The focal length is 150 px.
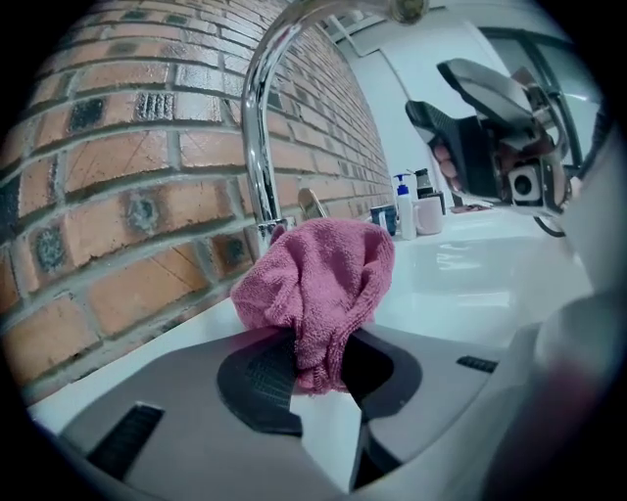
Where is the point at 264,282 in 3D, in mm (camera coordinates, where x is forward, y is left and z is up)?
(87, 32, -21)

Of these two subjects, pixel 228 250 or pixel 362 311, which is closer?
pixel 362 311

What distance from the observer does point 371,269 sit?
3.15 inches

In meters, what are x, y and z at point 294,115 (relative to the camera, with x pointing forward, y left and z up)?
(0.240, 0.043, 0.271)

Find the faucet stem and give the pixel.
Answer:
(257, 158)

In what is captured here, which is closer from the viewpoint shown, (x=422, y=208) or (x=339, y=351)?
(x=339, y=351)

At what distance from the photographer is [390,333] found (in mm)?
68

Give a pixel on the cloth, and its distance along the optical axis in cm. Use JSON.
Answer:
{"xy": [318, 283], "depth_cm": 8.5}

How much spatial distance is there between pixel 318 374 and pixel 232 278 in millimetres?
131

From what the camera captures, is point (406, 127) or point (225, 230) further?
point (406, 127)

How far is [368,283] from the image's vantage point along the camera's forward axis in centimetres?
7.7

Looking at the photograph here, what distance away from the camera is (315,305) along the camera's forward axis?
0.078 meters

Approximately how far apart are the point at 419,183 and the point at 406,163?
23.05 inches

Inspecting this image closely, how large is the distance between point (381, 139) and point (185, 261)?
5.127ft

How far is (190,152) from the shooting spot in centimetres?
11.2

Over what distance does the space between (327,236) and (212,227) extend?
12.5cm

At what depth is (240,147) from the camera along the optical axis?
0.158 metres

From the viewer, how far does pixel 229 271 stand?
151mm

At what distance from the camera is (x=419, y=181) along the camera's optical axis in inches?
26.00
